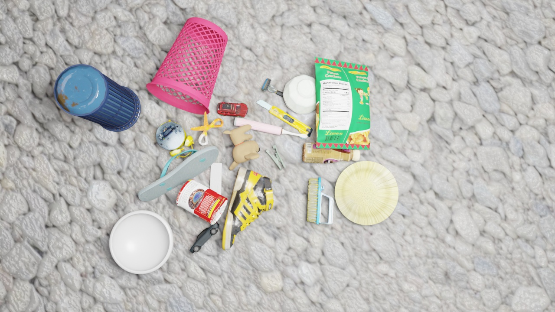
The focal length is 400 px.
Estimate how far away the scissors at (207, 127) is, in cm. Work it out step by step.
Edge pixels: (221, 118), (199, 144)
True size across the view: about 9.6 cm
Size in the image = sqrt((221 - 199)^2 + (144 - 118)^2) = 34 px
Depth = focal length * true size / size in the image = 400 * 9.6 / 34 = 112.9 cm
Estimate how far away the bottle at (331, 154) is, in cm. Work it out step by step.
Edge pixels: (302, 152), (360, 157)
True size across the view: about 17.0 cm
Size in the image = sqrt((360 - 302)^2 + (157 - 152)^2) = 58 px
Depth = focal length * true size / size in the image = 400 * 17.0 / 58 = 117.2 cm
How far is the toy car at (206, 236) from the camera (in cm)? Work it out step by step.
Edge pixels: (218, 223), (189, 251)
True size across the view: about 11.7 cm
Size in the image = sqrt((218 - 189)^2 + (251 - 223)^2) = 40 px
Depth = focal length * true size / size in the image = 400 * 11.7 / 40 = 117.0 cm
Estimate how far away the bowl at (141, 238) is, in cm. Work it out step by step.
Edge pixels: (109, 242), (173, 242)
True size across the view: about 18.3 cm
Size in the image = 173 - 109 = 64 px
Depth = focal length * true size / size in the image = 400 * 18.3 / 64 = 114.4 cm
